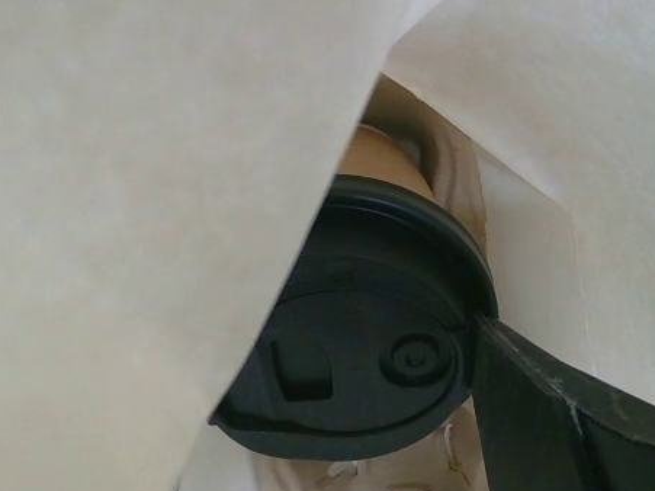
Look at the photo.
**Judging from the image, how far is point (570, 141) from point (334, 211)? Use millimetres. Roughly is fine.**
Approximately 126 millimetres

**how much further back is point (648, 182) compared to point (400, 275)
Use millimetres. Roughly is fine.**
Approximately 82 millimetres

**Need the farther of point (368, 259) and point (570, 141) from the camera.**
Point (570, 141)

